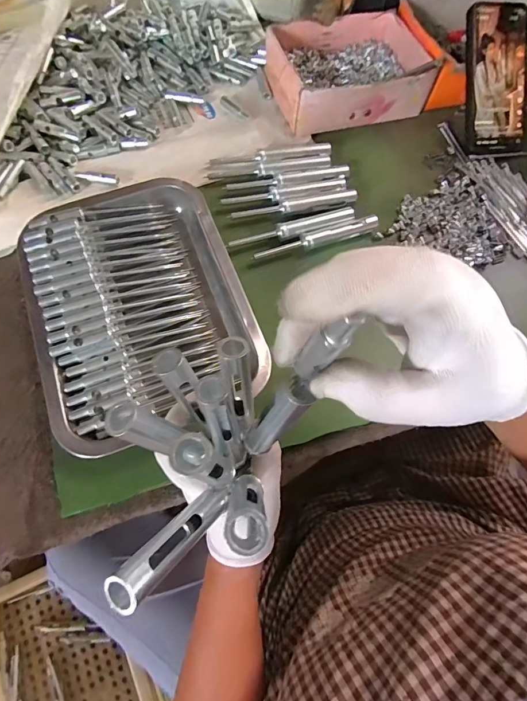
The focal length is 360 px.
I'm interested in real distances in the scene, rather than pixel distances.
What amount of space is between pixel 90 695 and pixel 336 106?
1074 millimetres

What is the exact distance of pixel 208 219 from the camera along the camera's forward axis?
36.9cm

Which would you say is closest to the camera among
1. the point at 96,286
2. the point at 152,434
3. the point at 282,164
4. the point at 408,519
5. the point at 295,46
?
the point at 152,434

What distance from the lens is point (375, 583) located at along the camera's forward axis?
0.935 feet

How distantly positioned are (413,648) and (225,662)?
138 mm

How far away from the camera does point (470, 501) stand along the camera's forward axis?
1.400ft

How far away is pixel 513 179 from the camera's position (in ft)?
1.49

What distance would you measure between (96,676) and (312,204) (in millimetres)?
934

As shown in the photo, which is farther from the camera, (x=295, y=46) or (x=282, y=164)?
(x=295, y=46)

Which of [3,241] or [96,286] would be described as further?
[3,241]

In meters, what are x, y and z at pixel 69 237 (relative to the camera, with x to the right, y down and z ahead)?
(-0.185, -0.108, 0.346)

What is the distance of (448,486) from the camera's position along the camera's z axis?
0.44m

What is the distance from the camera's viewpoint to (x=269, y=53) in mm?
466

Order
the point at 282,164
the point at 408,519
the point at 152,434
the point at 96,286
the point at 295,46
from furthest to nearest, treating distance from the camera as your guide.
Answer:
the point at 295,46 > the point at 282,164 > the point at 408,519 > the point at 96,286 > the point at 152,434

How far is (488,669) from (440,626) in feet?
0.09

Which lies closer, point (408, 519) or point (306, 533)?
point (408, 519)

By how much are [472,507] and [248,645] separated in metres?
0.30

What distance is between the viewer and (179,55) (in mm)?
487

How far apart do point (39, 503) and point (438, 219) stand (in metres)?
0.49

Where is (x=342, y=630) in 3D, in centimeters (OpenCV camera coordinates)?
(5.4, 19.4, 24.7)

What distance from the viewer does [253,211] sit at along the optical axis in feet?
1.34

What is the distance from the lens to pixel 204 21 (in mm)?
506

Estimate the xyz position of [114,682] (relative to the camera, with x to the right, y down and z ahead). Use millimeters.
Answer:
(-295, 657, 695)
